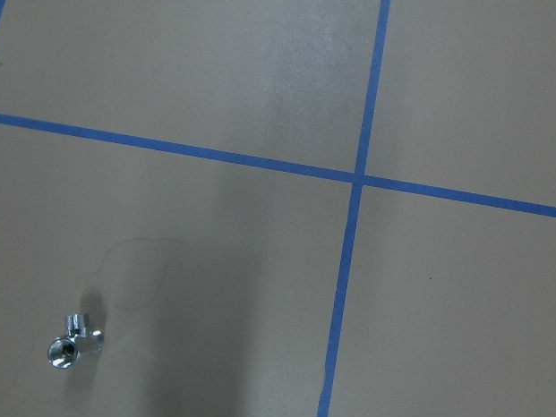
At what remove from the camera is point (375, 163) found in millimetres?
410

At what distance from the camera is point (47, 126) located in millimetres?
412

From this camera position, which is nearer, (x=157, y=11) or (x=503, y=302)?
(x=503, y=302)

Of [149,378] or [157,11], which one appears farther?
[157,11]

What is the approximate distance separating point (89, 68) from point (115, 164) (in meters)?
0.11

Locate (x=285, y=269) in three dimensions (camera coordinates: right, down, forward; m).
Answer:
(0.007, 0.059, 0.395)

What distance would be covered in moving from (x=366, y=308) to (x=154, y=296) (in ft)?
0.66

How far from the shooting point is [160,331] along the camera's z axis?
15.24 inches

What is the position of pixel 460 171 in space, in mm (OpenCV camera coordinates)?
(181, -37, 409)

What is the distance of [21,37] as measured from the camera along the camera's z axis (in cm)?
42.5

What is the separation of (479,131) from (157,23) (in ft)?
1.14

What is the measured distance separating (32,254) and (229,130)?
0.738 ft

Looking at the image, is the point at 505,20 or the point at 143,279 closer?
the point at 143,279

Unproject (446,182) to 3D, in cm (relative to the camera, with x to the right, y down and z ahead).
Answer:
(16.6, -2.5, 40.7)

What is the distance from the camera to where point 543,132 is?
41.4 centimetres

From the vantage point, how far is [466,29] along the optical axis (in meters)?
0.43

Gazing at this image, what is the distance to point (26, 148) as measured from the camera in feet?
1.34

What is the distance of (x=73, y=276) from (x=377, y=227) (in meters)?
0.29

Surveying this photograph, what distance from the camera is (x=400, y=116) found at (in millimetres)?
416

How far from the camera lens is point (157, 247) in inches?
15.65

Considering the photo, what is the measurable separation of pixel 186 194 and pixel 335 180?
147mm
